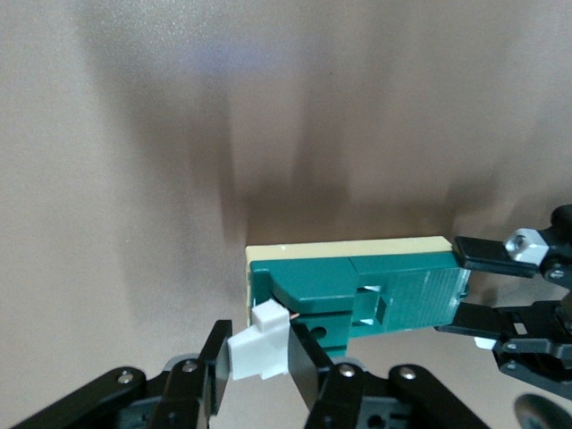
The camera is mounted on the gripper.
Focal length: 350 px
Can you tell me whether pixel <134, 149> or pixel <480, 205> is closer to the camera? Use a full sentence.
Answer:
Between pixel <134, 149> and pixel <480, 205>, the one that comes first in depth is pixel <134, 149>.
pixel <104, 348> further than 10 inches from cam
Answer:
nope
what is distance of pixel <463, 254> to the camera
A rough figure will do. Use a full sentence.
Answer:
Along the camera's viewing axis, pixel <463, 254> is 7 inches out.
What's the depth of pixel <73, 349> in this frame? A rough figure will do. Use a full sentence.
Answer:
Pixel <73, 349> sits 8 inches from the camera.
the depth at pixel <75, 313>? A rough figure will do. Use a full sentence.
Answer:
In camera coordinates, pixel <75, 313> has a depth of 7 inches.
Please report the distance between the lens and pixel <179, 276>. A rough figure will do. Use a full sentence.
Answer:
The photo places pixel <179, 276> at a depth of 7 inches.
